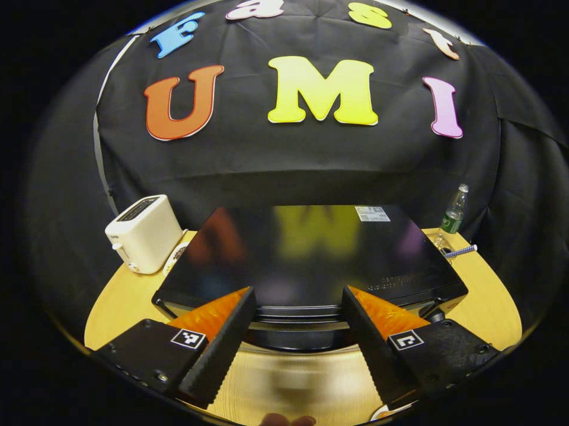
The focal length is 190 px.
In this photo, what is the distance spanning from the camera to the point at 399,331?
0.069 metres

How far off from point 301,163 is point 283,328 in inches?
19.12

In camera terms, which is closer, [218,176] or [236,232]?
[236,232]

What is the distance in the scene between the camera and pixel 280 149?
1.682ft

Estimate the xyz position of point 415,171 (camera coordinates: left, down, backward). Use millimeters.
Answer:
(-429, -161, -506)

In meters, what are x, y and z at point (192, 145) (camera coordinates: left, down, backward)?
(0.287, -0.234, -0.498)

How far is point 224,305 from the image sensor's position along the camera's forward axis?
113 mm

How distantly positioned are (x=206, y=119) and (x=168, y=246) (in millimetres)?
419

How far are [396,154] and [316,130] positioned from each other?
26.5 cm

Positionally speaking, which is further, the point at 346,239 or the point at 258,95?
the point at 258,95

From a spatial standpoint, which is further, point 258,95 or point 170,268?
point 258,95

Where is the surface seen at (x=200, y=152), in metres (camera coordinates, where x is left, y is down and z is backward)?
(0.259, -0.208, -0.509)

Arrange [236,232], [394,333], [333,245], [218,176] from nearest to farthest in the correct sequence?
1. [394,333]
2. [333,245]
3. [236,232]
4. [218,176]

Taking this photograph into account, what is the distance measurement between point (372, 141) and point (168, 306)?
2.022 ft

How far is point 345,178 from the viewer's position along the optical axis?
534mm

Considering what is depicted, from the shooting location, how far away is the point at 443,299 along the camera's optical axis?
105 millimetres

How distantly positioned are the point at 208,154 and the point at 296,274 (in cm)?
50.2

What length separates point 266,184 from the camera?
0.550 meters

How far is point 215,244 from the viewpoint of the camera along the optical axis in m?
0.205

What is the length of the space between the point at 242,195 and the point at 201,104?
360mm

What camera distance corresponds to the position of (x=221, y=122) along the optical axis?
473 millimetres

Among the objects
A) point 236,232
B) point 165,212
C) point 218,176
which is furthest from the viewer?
point 218,176

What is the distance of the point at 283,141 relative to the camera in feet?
1.648
